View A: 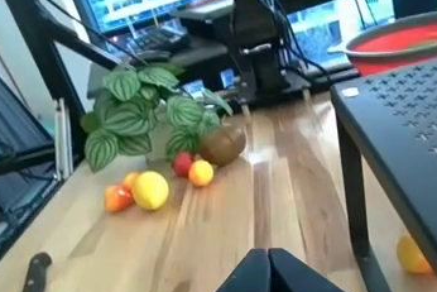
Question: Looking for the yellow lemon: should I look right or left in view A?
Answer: left

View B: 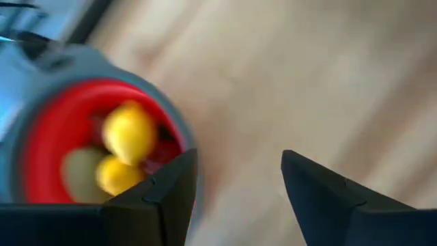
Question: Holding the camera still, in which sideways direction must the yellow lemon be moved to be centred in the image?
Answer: right

